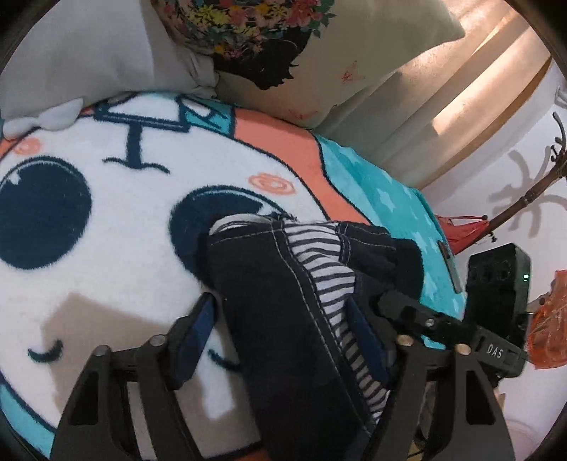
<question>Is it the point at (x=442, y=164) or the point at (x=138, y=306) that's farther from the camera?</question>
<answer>the point at (x=442, y=164)</answer>
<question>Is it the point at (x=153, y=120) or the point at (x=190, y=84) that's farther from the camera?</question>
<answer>the point at (x=190, y=84)</answer>
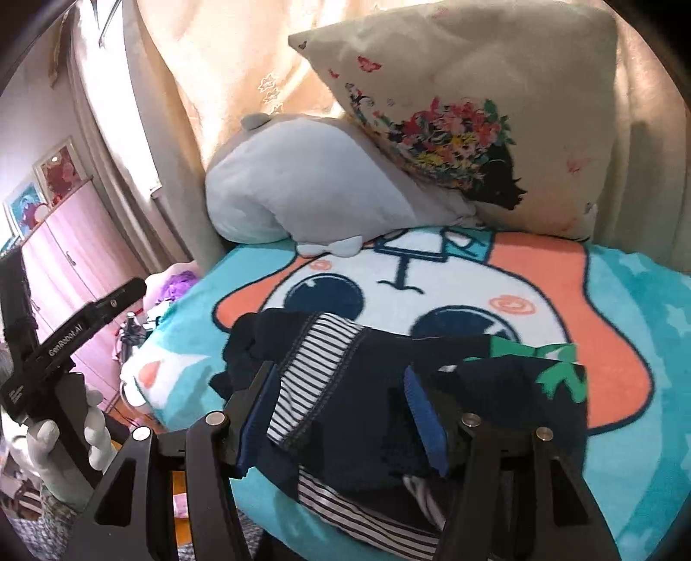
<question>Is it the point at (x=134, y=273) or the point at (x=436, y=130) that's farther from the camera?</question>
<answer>the point at (x=134, y=273)</answer>
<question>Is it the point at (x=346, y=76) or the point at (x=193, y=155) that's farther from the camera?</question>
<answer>the point at (x=193, y=155)</answer>
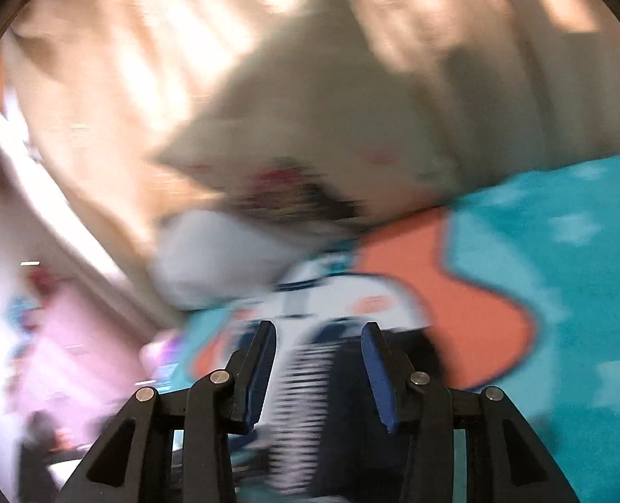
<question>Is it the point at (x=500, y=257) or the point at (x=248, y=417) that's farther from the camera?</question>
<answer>the point at (x=500, y=257)</answer>
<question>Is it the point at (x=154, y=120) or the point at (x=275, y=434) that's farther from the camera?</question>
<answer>the point at (x=154, y=120)</answer>
